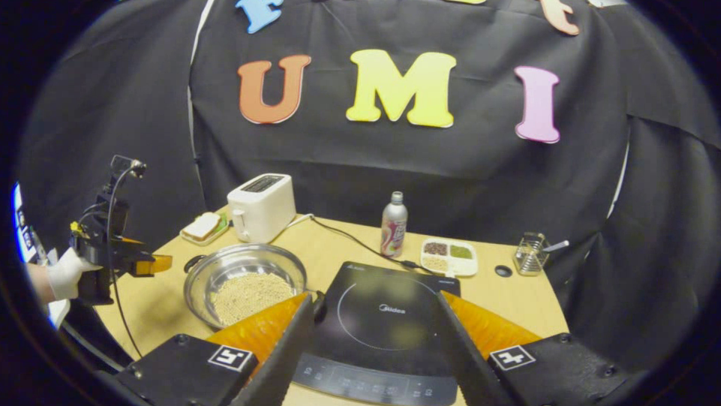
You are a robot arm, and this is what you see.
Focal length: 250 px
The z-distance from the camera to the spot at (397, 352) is 30.7 cm.
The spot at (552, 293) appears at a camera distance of 42.4 cm.
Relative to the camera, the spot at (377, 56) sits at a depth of 67.1 cm.
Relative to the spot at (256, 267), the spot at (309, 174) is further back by 40.5 cm.
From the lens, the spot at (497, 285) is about 49.4 cm away.
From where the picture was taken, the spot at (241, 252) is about 50.3 cm away.
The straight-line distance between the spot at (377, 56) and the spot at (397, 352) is 90.0 cm.
